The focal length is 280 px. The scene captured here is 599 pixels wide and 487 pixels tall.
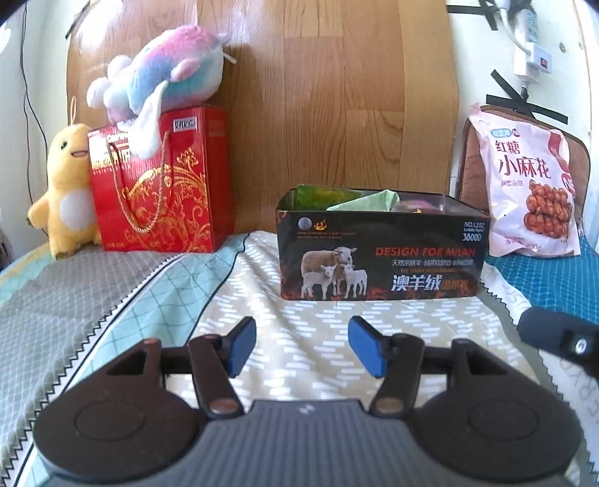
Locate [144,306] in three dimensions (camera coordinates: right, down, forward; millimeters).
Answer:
(-151, 46, 225)

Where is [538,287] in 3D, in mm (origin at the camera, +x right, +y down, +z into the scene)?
(269, 35, 239)

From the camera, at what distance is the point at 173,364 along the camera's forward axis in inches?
3.39

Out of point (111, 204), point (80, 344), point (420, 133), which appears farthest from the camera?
point (420, 133)

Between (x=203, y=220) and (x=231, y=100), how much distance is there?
0.645 feet

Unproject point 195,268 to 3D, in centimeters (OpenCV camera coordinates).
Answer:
(-12.9, 1.3, 30.7)

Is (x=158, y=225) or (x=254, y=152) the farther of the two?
(x=254, y=152)

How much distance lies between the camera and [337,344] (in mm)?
200

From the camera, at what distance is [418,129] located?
0.370 metres

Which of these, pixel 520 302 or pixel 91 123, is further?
pixel 91 123

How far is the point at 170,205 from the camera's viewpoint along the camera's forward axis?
33.6 cm

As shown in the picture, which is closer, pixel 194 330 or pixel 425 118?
pixel 194 330

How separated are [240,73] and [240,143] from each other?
0.114 meters

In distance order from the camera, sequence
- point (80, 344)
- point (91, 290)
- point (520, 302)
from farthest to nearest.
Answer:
point (91, 290) > point (520, 302) > point (80, 344)

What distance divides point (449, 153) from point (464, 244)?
238mm

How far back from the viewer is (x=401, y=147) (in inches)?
15.36

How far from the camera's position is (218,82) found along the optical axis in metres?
0.309

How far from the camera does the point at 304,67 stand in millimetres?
343

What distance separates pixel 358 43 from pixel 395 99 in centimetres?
10.4

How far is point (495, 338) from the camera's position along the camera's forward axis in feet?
0.606

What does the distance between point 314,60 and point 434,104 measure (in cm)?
19.0

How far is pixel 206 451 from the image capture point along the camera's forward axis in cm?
4.0

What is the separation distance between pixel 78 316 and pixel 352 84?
0.451m
